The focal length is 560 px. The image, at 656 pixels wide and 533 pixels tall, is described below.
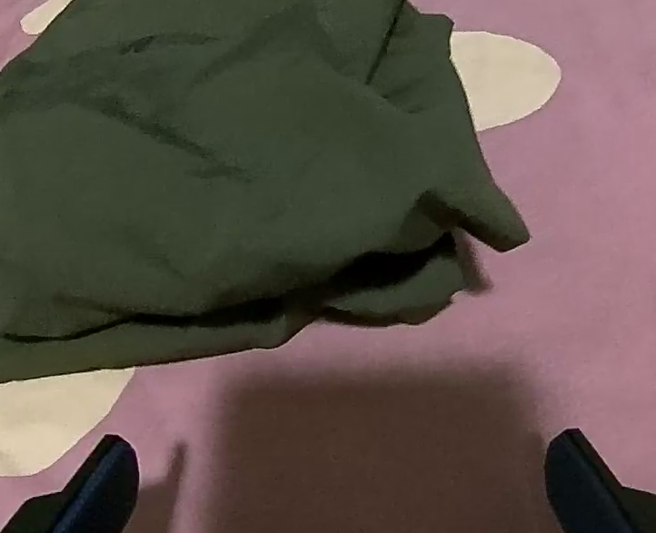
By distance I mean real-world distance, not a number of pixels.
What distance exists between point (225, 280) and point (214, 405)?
0.119ft

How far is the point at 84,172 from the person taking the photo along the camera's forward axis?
0.544 feet

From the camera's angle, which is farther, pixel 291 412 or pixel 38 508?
pixel 291 412

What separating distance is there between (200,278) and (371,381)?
0.053 m

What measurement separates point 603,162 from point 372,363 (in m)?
0.109

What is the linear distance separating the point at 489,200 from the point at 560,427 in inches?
2.34

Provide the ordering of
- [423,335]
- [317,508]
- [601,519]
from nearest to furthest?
[601,519]
[317,508]
[423,335]

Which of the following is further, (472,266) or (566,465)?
(472,266)

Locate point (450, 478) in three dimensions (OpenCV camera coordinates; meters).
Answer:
(0.029, 0.050, 0.124)

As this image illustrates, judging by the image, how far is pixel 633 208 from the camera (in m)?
0.162

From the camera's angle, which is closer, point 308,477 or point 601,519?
point 601,519

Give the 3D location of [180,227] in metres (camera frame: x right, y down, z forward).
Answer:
(-0.041, -0.011, 0.152)

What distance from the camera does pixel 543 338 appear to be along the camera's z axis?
142mm

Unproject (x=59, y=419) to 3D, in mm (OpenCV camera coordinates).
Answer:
(-86, 48, 160)

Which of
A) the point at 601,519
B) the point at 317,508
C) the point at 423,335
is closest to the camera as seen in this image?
the point at 601,519

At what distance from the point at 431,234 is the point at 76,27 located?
0.692ft

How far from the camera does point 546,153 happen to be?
7.33 inches

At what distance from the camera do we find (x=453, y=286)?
0.512 ft

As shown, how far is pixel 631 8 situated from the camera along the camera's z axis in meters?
0.239

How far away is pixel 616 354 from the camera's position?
0.134 m

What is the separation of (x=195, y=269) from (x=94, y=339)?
50 mm

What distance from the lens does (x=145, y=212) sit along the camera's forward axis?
0.156m

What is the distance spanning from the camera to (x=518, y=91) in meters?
0.212
